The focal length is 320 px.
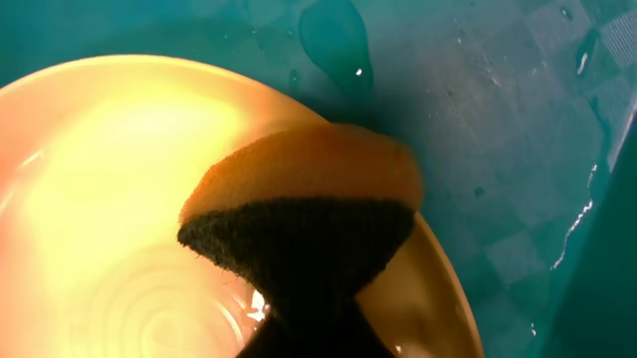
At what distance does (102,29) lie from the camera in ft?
0.347

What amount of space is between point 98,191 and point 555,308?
0.472 ft

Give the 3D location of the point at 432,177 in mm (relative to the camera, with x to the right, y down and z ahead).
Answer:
(33, 0, 91)

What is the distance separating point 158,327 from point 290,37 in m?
0.105

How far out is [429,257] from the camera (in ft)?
0.291

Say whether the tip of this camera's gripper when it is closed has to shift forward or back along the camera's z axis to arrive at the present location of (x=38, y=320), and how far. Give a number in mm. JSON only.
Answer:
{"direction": "forward", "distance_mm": 20}

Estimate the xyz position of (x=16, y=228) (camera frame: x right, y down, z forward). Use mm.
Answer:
(-104, 18, 112)

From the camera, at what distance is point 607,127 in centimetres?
8.1

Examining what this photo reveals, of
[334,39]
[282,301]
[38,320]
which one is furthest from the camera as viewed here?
[38,320]

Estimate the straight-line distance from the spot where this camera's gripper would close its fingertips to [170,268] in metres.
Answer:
0.049

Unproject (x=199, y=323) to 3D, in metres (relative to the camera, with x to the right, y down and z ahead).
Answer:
(-0.039, 0.049, 0.107)

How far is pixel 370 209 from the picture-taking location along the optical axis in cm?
7.3

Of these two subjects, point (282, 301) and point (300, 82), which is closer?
point (282, 301)

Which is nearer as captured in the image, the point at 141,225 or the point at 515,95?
the point at 515,95

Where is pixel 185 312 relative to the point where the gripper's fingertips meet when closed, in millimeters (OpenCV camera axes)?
(-43, 10, 13)

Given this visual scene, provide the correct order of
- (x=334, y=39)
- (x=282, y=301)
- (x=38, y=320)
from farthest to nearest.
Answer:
(x=38, y=320) → (x=334, y=39) → (x=282, y=301)

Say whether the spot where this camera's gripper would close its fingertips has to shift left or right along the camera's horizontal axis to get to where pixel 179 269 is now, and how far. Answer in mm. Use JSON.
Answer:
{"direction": "left", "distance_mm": 45}

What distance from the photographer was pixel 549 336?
90 mm

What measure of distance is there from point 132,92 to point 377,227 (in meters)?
0.081

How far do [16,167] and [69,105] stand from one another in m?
0.032

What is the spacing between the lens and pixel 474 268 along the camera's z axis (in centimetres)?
9.2

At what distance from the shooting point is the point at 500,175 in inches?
3.45

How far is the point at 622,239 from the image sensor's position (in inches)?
3.15

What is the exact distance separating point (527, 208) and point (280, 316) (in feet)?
0.233

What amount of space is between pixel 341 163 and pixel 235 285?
0.056 meters

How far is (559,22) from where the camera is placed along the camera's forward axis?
0.080 metres

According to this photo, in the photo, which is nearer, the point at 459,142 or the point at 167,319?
the point at 459,142
